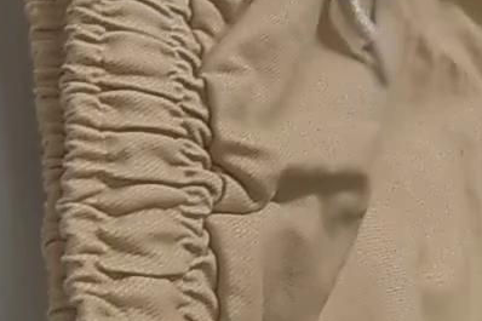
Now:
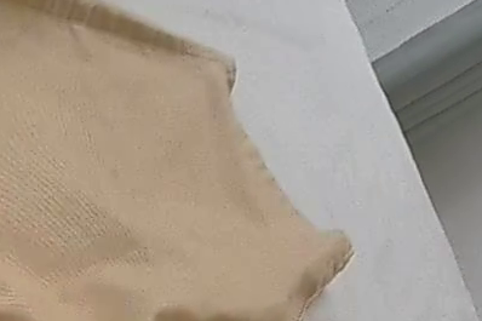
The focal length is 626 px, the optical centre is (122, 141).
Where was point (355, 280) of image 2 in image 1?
out of view
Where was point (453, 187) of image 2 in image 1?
out of view
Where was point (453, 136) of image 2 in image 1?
out of view
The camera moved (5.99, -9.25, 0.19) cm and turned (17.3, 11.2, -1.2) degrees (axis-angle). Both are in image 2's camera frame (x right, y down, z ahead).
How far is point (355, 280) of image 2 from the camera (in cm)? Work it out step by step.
In image 1: out of view, so can't triangulate
Depth ≈ 59.5 cm
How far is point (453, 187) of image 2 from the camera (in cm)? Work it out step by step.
In image 1: out of view, so can't triangulate
Depth ≈ 190.4 cm
